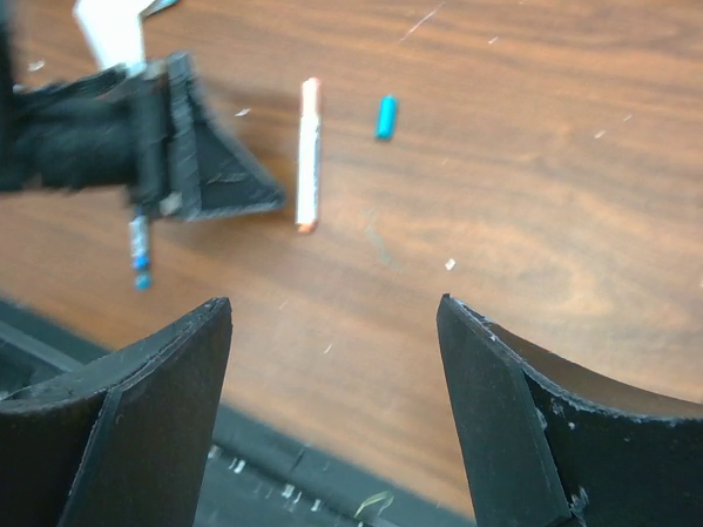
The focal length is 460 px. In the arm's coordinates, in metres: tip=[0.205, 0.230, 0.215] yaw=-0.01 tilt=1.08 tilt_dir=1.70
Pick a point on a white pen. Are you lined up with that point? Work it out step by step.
White pen: pixel (308, 186)
Where the gripper would land if lowered vertically: (400, 325)
Offset right in the image ≈ -0.068 m
Offset up in the image ≈ 0.107 m
Image right, in the arm's axes = (cos(yaw), sin(yaw)) = (cos(-0.01), sin(-0.01)) = (1.000, -0.010)
Image up, in the arm's axes = (-sin(yaw), cos(yaw)) = (0.010, 1.000)
Move = offset right · image right + offset up · image up = -0.068 · (1.000, -0.010) + 0.107 · (0.010, 1.000) = (-0.067, 0.108) m
New position = tip + move = (0.205, 0.230) + (-0.067, 0.108) = (0.138, 0.338) m
Length of the move = √((-0.067)² + 0.108²) = 0.127 m
Lined up (within 0.02 m)? 0.127 ≥ 0.02, so no
